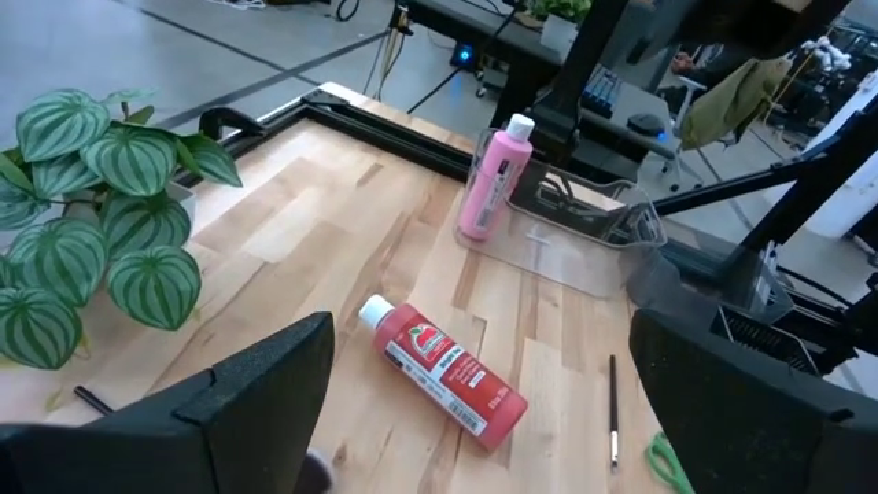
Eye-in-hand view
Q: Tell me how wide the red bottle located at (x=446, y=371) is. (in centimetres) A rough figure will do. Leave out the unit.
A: 5
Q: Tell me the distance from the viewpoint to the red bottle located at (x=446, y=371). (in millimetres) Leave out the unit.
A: 354
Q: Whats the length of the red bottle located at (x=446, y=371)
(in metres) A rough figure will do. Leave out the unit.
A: 0.14
